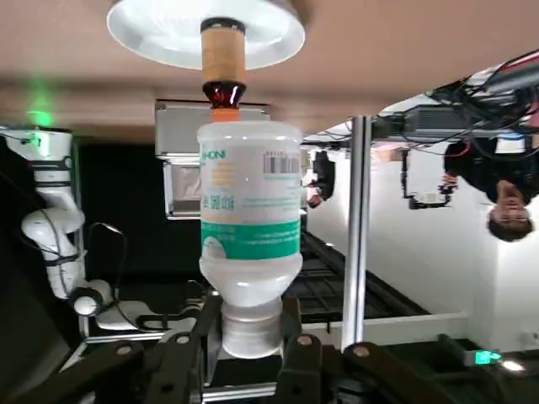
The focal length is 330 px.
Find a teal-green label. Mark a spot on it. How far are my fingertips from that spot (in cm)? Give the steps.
Where the fingertips would meet: pixel (253, 312), depth ~ 15.6 cm
Teal-green label: pixel (232, 241), depth ~ 13.0 cm
Ahead = object depth - fingertip depth = 13.0 - 15.6 = -2.6 cm
Right of the fingertips ~ -0.7 cm
Down from the fingertips ~ -3.7 cm
Straight-line distance = sqrt(ahead**2 + right**2 + down**2) = sqrt((-2.6)**2 + (-0.7)**2 + (-3.7)**2) = 4.6 cm
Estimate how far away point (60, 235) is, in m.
1.19
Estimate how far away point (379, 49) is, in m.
0.40
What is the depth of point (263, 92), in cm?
62.0
